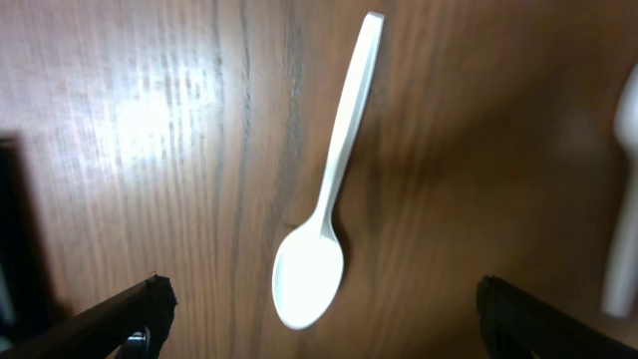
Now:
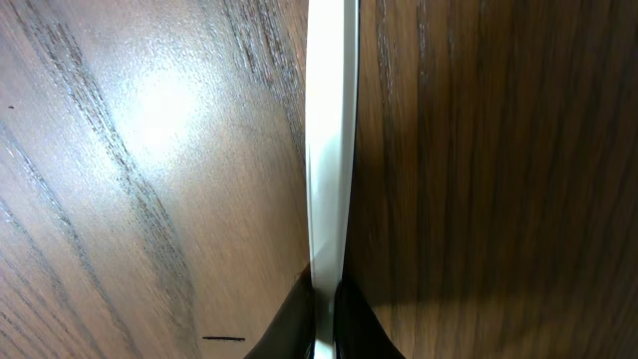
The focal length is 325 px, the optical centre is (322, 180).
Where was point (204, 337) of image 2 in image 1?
[283, 223]
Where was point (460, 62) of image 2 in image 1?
[449, 109]
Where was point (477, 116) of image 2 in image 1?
[452, 133]
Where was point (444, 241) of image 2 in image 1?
[425, 193]
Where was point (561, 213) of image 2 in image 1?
[480, 192]
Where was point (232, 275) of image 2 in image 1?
[317, 186]
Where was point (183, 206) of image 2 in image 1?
[310, 141]
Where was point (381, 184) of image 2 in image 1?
[404, 155]
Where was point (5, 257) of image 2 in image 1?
[204, 145]
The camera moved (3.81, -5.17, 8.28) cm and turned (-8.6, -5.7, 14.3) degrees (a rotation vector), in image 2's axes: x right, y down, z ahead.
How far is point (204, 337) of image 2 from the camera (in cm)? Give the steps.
Match in image 1: (283, 223)
Lens distortion: small
With the camera's turn undone = (283, 223) rotated by (8.6, 5.7, -14.3) degrees = (321, 178)
Parallax in y = 178 - 337 = -159 px
Pixels from centre = 178 - 180 = -2 px
Depth = (focal length * move down - pixels from centre * move ahead) / parallax = (325 * (-5.17) - (-2) * 8.28) / (-159) = (-1680.25 - (-16.56)) / (-159) = -1663.69 / (-159) = 10.5 cm
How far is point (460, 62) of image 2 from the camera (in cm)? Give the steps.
Match in image 1: (449, 109)
Lens distortion: small
With the camera's turn undone = (449, 109) rotated by (8.6, 5.7, -14.3) degrees = (465, 15)
Parallax in y = 15 - 62 = -47 px
Pixels from centre = 15 - 180 = -165 px
Depth = (focal length * move down - pixels from centre * move ahead) / parallax = (325 * (-5.17) - (-165) * 8.28) / (-47) = (-1680.25 - (-1366.2)) / (-47) = -314.05 / (-47) = 6.7 cm
